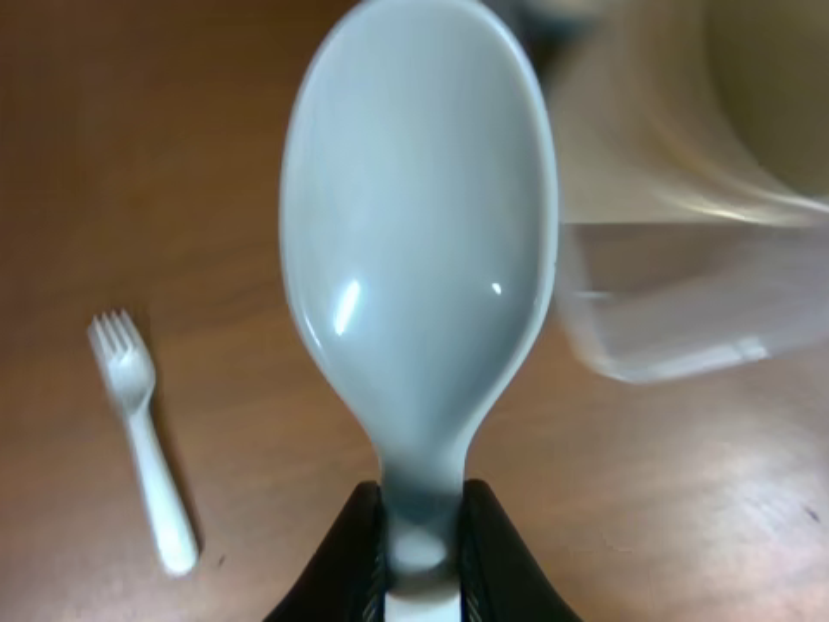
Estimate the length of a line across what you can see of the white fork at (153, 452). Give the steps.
Actual size ~ 16.1 cm
Endpoints: (108, 313), (191, 569)
Size in pixels = sqrt((191 - 108)**2 + (569 - 313)**2) = 269 px
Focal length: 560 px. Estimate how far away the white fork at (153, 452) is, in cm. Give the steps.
Depth = focal length * actual size / size in pixels = 560 * 16.1 / 269 = 33.5 cm
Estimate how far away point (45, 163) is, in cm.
31.5
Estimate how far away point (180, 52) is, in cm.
31.1
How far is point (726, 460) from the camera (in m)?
0.349
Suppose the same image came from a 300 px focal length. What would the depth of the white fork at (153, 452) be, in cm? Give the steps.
Depth = focal length * actual size / size in pixels = 300 * 16.1 / 269 = 18.0 cm
